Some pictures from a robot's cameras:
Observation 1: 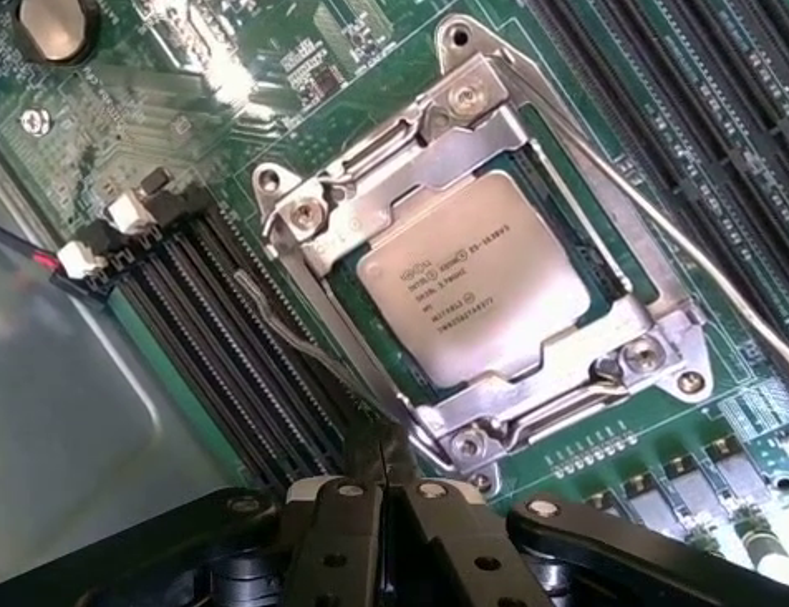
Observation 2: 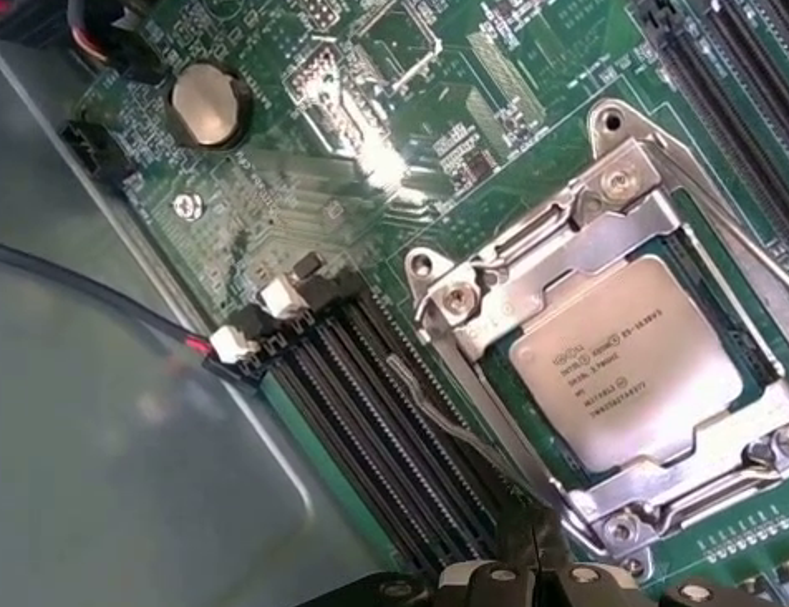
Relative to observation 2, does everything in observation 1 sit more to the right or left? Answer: left
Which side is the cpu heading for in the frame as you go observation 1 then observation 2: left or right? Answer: right
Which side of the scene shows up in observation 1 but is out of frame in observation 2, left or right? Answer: right
